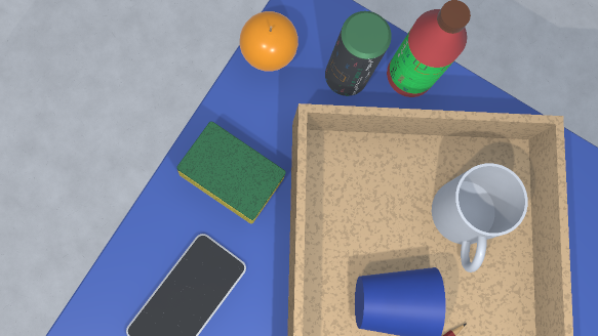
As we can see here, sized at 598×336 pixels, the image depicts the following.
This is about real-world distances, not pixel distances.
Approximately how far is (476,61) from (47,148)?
1.078m

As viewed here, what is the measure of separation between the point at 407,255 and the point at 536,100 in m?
1.115

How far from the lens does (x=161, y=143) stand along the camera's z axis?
5.516 feet

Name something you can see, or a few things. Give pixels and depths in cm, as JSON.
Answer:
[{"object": "mug", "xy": [482, 207], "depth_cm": 84.4}, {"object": "cup", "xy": [402, 303], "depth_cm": 73.9}, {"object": "bottle", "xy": [429, 49], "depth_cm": 74.3}, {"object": "phone", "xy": [186, 300], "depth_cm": 78.5}]

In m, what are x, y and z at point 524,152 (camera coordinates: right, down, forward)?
(0.275, -0.019, 0.867)

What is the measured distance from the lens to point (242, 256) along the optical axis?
810 millimetres

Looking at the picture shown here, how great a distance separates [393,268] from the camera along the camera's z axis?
0.822 m

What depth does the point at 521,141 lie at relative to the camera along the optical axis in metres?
0.870

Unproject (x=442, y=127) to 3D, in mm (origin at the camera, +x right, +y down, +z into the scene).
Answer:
(167, -47, 825)

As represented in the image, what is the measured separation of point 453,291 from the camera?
2.700ft

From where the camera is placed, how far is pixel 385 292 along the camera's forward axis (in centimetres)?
74.4

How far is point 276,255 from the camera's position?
32.06 inches

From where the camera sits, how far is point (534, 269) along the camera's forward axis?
2.737 feet

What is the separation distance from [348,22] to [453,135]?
0.705ft
